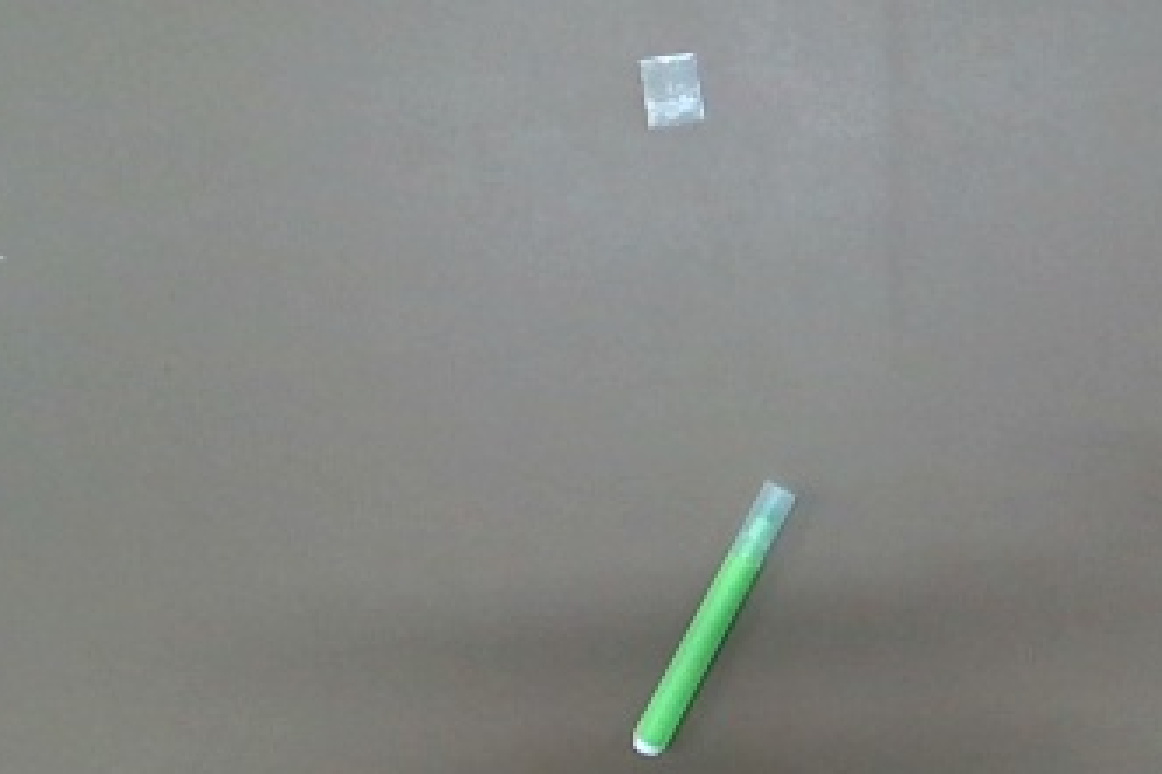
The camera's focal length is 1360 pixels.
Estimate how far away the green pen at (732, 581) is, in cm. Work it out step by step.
True size: about 13.0 cm
Endpoints: (642, 754), (782, 488)
Apparent size = sqrt((782 - 642)^2 + (754 - 488)^2) = 301 px
Depth = focal length * true size / apparent size = 1360 * 13.0 / 301 = 58.7 cm
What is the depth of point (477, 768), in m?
0.600
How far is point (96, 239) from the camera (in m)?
0.582
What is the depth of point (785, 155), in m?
0.573
